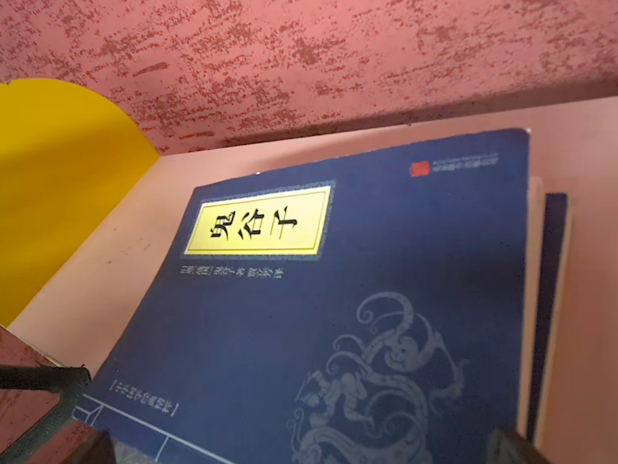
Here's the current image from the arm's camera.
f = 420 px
With the camera at the origin and axes x right, y forward, z up, what are the coordinates of the yellow label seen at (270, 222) in meters? (-0.011, 0.198, -0.002)
State the position of the navy book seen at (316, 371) relative to the fingertips of the gripper as x, y, z values in meters, with the camera axes being x right, y forward, z up. (0.007, 0.047, 0.002)
